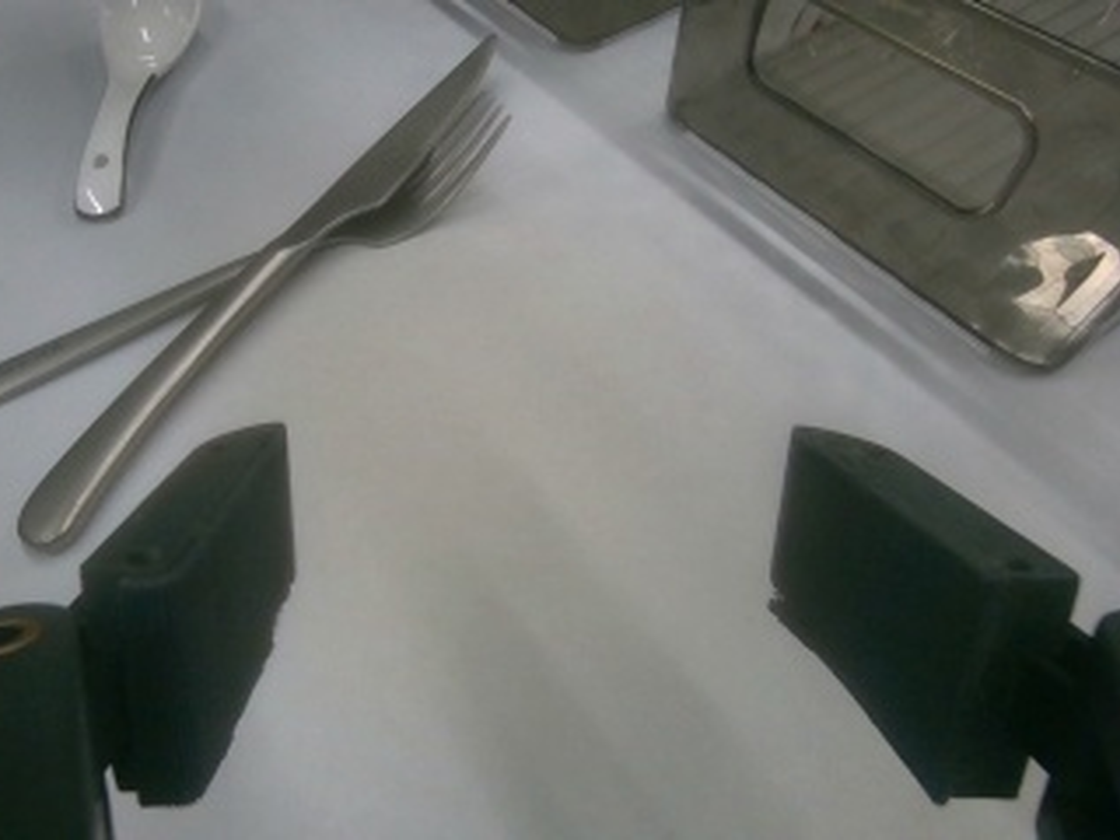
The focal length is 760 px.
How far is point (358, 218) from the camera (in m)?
0.247
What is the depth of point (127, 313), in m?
0.231
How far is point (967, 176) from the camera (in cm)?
18.6
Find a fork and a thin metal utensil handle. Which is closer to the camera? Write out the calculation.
Fork: pixel (379, 229), depth ≈ 24.7 cm
Thin metal utensil handle: pixel (64, 498), depth ≈ 19.6 cm
Comparison: 19.6 < 24.7
Closer to the camera: thin metal utensil handle
